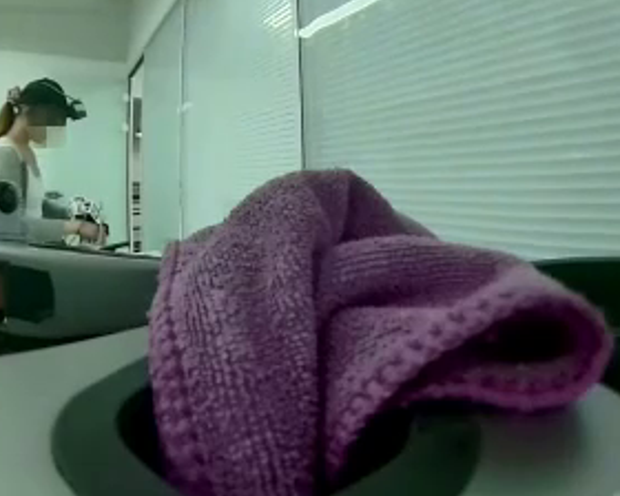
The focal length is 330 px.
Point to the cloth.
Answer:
(331, 339)

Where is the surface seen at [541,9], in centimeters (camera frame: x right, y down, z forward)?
(40.9, -36.6, 41.0)

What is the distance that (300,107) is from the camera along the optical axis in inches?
37.04

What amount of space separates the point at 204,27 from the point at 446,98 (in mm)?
1462

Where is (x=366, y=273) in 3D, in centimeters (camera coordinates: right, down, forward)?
(1.4, 0.7, 8.6)

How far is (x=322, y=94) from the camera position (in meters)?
0.864

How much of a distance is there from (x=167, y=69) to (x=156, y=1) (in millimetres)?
807

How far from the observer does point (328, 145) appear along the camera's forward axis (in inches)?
34.85

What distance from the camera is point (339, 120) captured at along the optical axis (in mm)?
836

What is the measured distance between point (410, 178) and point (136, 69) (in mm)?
3685

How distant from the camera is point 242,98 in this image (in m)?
1.213

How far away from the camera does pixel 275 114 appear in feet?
3.433

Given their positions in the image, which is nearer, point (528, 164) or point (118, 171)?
point (528, 164)

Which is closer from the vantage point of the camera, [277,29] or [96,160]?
[277,29]

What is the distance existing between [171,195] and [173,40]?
1.104 m

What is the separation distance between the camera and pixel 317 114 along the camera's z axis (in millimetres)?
897

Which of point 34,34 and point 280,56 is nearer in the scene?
point 280,56

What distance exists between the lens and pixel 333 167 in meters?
0.883
